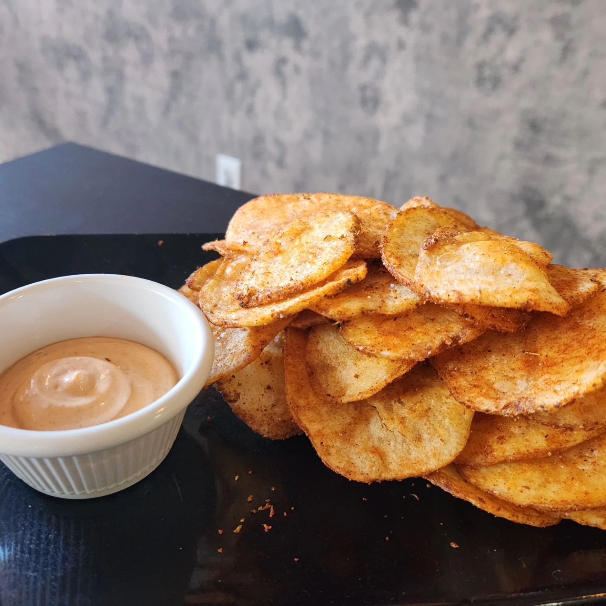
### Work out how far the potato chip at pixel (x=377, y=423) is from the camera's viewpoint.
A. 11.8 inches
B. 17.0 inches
A

